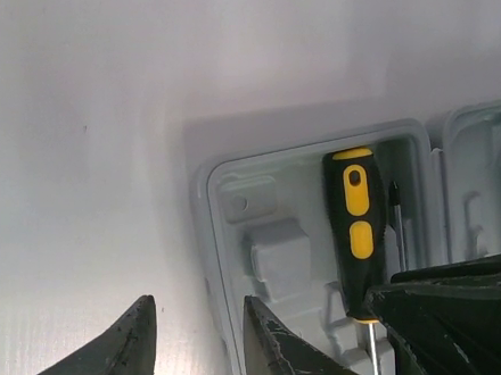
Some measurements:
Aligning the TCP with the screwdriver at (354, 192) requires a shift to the right.
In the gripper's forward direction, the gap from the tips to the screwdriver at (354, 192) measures 2.6 in.
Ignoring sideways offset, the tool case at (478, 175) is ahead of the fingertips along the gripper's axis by 4.1 in.
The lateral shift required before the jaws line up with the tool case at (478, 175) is 6.0 in to the right.
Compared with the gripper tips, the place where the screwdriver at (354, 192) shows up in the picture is higher.
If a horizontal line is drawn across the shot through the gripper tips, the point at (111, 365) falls below it.
